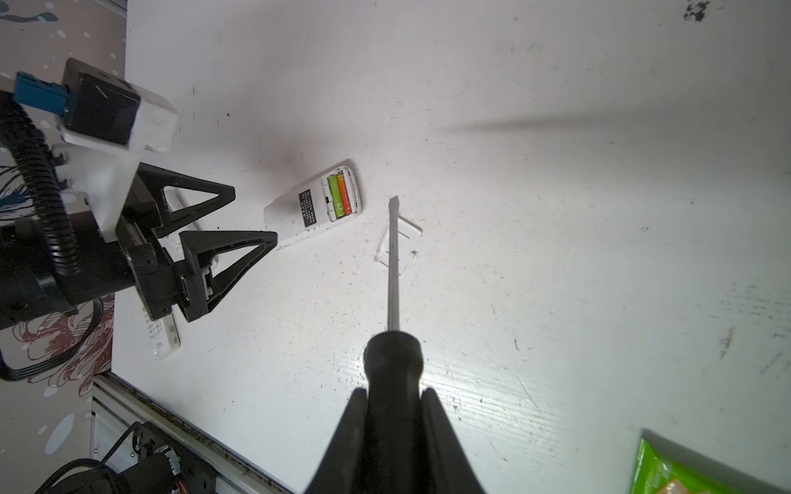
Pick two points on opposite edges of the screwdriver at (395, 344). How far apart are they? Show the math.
Real size ≈ 1.7 cm
Edges: (367, 344), (420, 344)
Size in the image = 420 - 367 = 53 px
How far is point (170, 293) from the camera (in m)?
0.205
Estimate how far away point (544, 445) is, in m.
0.224
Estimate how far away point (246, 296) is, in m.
0.378
